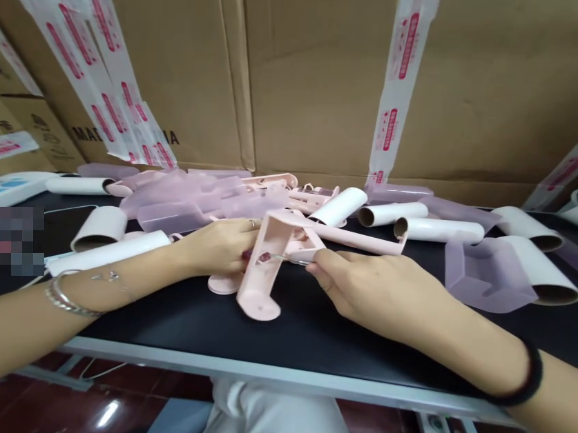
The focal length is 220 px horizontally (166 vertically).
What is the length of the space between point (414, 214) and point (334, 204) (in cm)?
12.7

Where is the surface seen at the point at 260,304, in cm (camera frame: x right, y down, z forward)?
(-2.6, 10.5, 19.4)

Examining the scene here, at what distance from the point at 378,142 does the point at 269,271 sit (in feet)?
1.156

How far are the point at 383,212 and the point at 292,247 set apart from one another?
0.521ft

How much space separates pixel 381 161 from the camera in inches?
16.39

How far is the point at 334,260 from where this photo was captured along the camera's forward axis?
16.5 cm

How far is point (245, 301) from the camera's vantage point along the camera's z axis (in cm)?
19.6

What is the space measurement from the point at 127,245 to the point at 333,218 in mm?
257

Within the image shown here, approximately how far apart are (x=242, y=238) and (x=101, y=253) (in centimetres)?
15.3

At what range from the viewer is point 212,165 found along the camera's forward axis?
1.525 feet

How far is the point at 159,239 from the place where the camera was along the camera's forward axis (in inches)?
9.64

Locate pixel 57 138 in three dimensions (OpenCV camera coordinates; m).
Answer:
(-0.479, -0.213, 0.455)

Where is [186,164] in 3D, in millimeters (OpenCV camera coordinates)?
(-222, -147, 473)

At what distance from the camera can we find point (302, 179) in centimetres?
46.4

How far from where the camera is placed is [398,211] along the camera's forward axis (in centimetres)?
33.2

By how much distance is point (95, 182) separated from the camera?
0.400 metres

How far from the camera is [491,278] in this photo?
0.820 ft

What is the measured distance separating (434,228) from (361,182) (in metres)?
0.196
